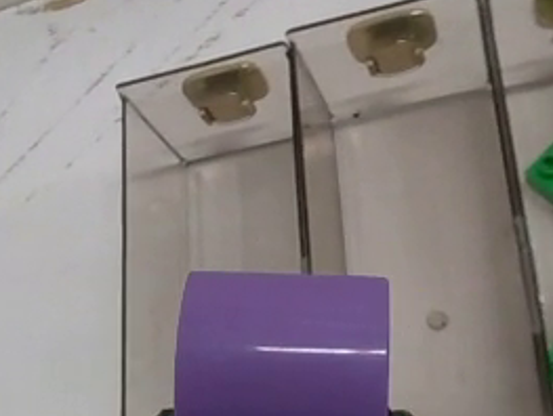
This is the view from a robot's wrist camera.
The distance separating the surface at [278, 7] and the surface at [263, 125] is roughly 8.4 cm.
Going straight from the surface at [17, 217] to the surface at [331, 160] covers 17.7 cm.
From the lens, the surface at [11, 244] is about 44.1 cm away.
